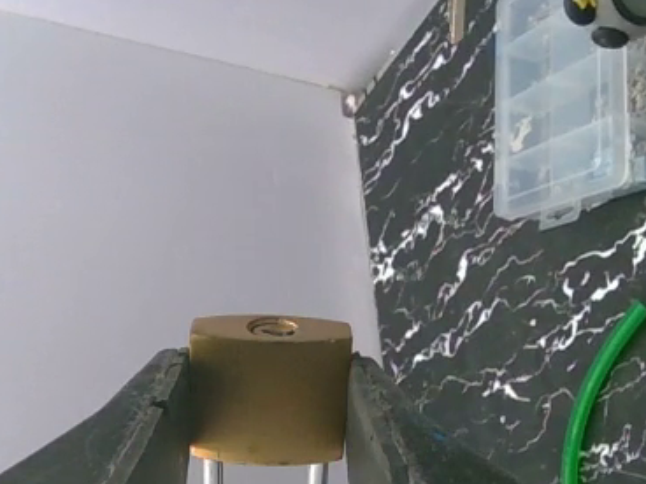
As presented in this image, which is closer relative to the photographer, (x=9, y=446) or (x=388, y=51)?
(x=9, y=446)

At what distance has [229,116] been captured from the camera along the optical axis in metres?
0.981

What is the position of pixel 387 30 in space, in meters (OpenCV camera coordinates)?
(0.080, -0.270, 0.993)

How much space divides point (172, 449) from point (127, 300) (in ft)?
2.353

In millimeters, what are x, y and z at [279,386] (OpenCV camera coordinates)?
(-8, 26, 134)

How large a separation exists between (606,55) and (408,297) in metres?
0.361

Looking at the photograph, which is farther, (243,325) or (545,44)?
(545,44)

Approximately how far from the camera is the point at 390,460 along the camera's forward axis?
91mm

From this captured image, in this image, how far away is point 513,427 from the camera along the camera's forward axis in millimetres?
652

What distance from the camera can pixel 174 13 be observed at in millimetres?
939

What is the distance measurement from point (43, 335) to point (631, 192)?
55.3 cm

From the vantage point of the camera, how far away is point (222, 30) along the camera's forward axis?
97.0cm

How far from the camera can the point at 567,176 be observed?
0.576 metres

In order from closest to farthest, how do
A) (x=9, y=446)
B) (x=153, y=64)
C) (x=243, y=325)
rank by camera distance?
(x=243, y=325)
(x=9, y=446)
(x=153, y=64)

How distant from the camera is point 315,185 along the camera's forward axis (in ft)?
3.241

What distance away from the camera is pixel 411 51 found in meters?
0.914

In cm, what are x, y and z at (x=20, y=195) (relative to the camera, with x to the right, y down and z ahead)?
(-32.8, -5.0, 80.7)

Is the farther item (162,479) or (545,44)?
(545,44)

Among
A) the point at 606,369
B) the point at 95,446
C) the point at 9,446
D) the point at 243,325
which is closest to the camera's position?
the point at 95,446

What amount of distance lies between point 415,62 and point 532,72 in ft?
0.977

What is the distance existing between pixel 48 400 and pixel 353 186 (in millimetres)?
482

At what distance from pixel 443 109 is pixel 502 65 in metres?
0.178

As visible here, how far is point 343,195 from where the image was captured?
1.000m
